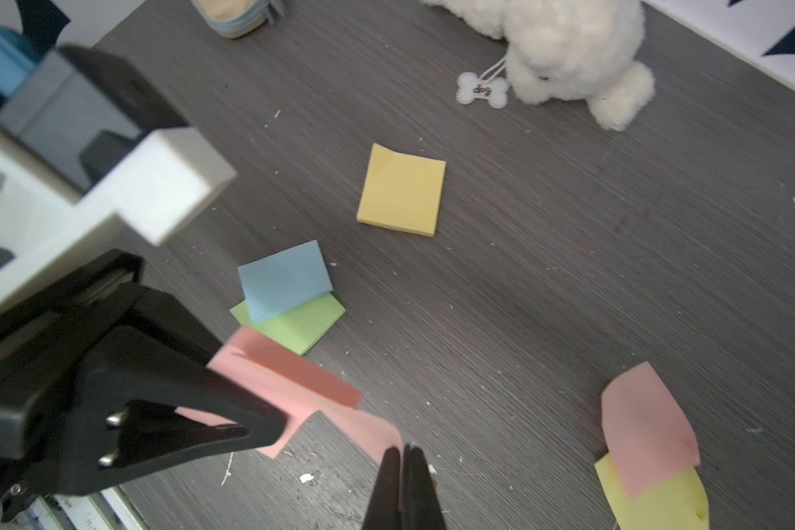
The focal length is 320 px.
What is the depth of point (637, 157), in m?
0.319
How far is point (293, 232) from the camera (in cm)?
31.8
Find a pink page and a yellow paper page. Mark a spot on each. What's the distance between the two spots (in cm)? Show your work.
Pink page: pixel (652, 441), depth ≈ 24.8 cm
Yellow paper page: pixel (667, 516), depth ≈ 24.4 cm
Offset across the image ≈ 5.3 cm
Depth offset = 24.8 − 24.4 = 0.4 cm
Straight-line distance = √(offset across the image² + depth offset²) = √(5.3² + 0.4²) = 5.3 cm
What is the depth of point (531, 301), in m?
0.292
